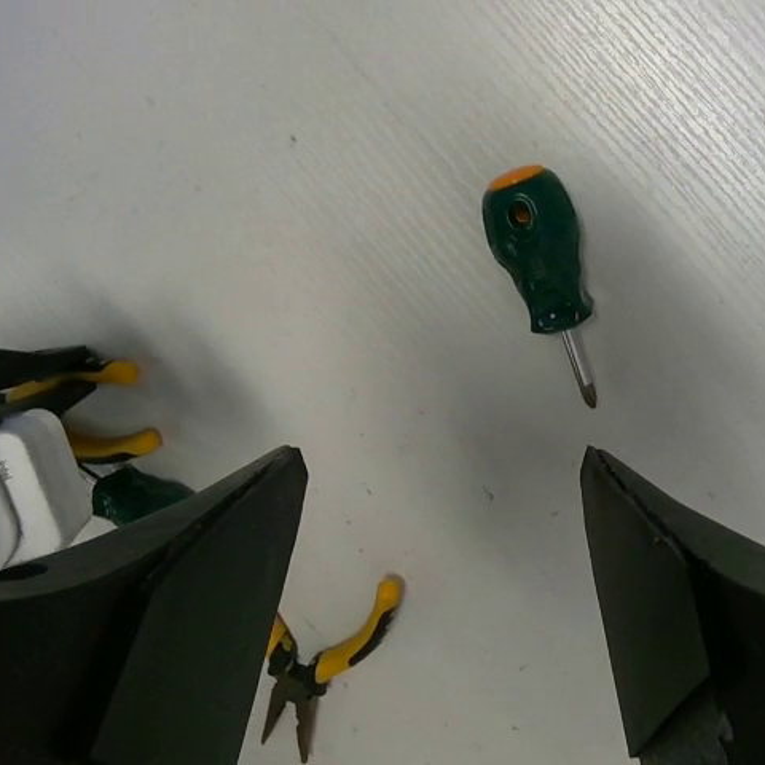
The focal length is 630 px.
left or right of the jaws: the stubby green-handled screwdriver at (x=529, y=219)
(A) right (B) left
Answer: A
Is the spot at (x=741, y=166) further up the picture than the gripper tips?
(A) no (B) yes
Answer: B
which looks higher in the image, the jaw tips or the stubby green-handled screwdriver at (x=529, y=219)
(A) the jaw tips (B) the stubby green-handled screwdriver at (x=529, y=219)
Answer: B
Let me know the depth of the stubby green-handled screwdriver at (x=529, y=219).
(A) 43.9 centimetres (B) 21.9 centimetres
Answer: B
